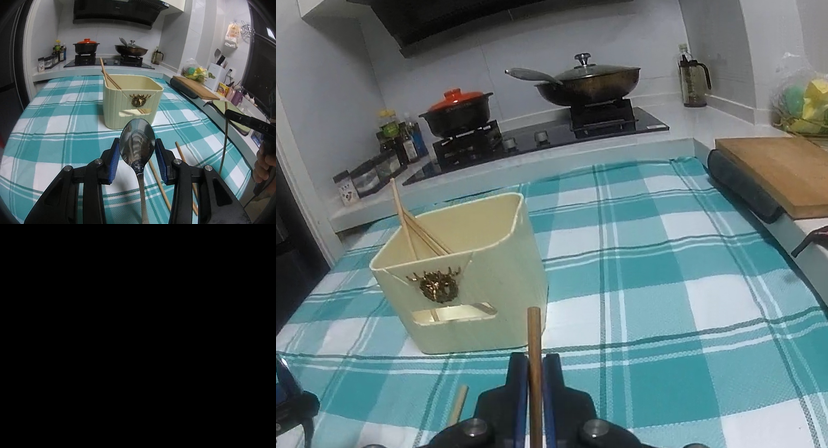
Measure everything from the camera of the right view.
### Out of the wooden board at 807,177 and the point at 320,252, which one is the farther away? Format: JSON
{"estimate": "point at 320,252"}

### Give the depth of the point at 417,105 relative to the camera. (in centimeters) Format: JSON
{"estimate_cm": 125.6}

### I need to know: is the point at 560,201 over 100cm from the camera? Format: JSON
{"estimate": false}

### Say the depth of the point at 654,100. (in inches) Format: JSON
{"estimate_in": 47.0}

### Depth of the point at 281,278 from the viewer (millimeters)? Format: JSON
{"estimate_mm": 902}

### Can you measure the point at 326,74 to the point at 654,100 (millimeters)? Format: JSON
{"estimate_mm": 1214}

